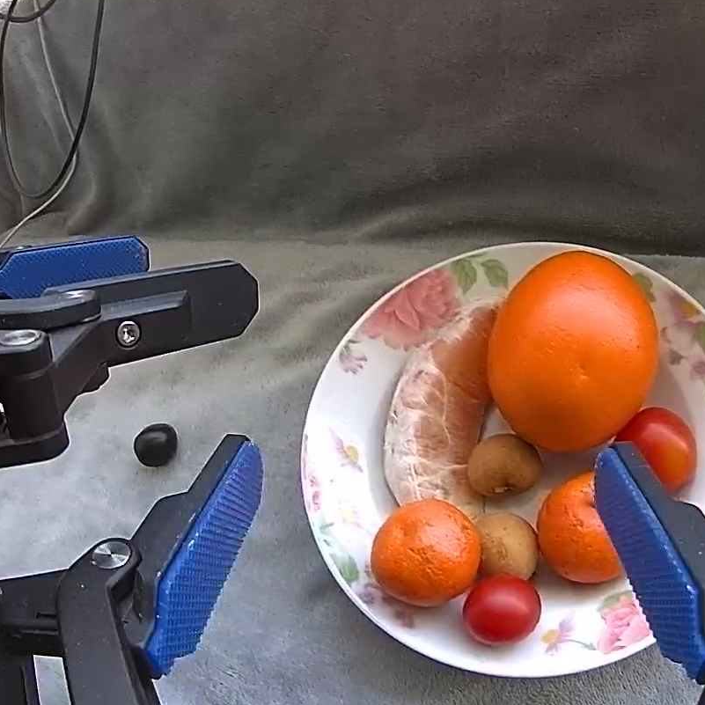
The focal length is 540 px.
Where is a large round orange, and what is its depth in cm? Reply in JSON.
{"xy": [575, 342], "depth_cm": 17.6}
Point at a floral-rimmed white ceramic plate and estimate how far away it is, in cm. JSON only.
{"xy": [594, 625], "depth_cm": 15.6}
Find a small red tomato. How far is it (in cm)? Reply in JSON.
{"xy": [501, 605], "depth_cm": 15.1}
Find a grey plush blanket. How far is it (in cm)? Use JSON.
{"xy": [378, 61], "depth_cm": 24.0}
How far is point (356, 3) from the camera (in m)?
0.215
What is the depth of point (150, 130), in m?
0.310
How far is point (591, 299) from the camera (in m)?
0.182
